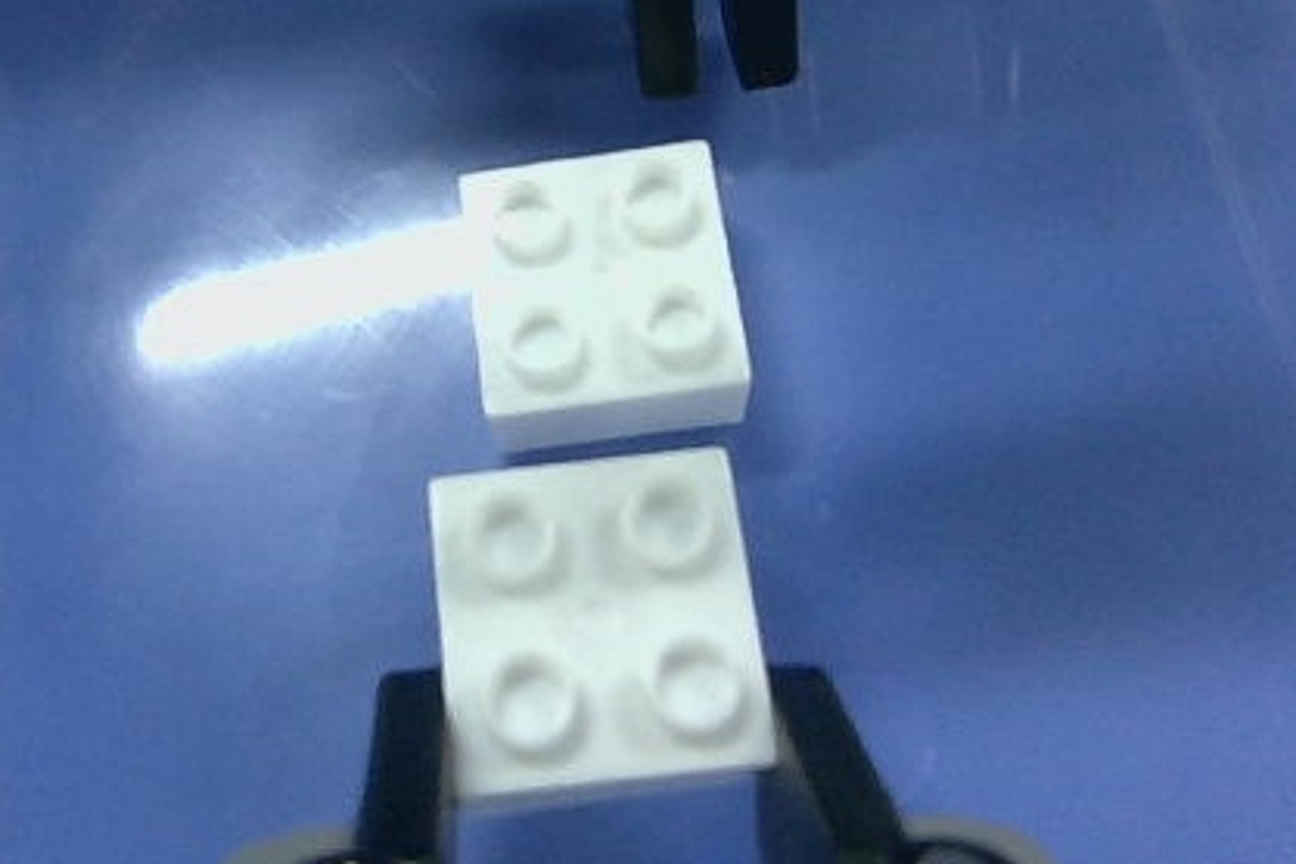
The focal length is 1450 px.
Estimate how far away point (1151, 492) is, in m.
0.176
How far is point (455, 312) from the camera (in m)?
0.193
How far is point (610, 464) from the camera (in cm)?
14.7
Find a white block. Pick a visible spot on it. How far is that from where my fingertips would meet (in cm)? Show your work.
Where the fingertips would meet: pixel (603, 760), depth ≈ 16.0 cm
White block: pixel (604, 666), depth ≈ 13.9 cm
Ahead = object depth − fingertip depth = 13.9 − 16.0 = -2.1 cm
Right of the fingertips ≈ -0.1 cm
Down from the fingertips ≈ -1.7 cm
Distance = √(ahead² + right² + down²) = √((-2.1)² + (-0.1)² + (-1.7)²) = 2.7 cm
